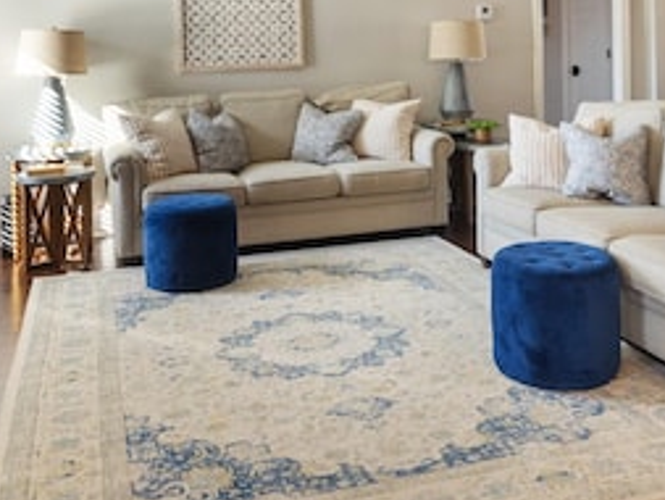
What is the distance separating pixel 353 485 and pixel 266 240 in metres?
2.89

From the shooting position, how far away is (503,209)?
4.23m

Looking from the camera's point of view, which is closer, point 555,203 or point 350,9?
point 555,203

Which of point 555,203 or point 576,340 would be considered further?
point 555,203

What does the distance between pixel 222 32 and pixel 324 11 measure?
30.1 inches

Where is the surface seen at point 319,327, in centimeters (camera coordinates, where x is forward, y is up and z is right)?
(385, -32, -5)

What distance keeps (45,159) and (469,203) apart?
2.78 meters

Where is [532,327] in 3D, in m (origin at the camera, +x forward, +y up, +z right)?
(3.05, -0.26, 0.70)

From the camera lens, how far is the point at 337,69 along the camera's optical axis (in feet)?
20.3

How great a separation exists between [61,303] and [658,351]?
2766 millimetres

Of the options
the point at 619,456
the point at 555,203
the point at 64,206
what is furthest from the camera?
the point at 64,206

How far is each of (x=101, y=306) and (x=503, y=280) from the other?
2.06 metres

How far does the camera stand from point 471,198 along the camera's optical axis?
595 cm

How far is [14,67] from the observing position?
5.49 metres

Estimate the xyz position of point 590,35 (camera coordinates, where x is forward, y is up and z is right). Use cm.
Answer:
(838, 216, 260)

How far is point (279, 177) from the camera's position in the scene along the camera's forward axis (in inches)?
204

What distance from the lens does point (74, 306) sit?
14.1ft

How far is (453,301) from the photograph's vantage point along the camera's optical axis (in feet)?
13.6

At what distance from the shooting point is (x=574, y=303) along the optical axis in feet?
9.79

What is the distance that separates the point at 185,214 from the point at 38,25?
2113 millimetres

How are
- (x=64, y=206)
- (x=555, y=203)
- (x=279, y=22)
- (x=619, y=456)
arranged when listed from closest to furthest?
(x=619, y=456) → (x=555, y=203) → (x=64, y=206) → (x=279, y=22)

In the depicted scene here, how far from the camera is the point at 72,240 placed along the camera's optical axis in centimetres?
524
